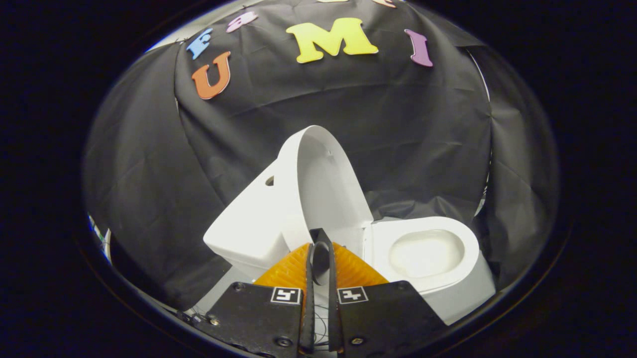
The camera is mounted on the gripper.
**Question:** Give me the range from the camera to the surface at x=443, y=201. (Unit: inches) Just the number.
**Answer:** 34.4

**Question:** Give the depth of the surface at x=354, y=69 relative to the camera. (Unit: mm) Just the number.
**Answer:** 563

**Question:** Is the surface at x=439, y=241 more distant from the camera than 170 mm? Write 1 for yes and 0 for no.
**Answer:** 1

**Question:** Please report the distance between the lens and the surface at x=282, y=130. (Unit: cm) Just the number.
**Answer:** 77.0

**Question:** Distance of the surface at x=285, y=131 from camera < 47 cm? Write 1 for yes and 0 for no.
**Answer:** 0

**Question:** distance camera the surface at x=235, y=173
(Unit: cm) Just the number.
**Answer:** 91.9

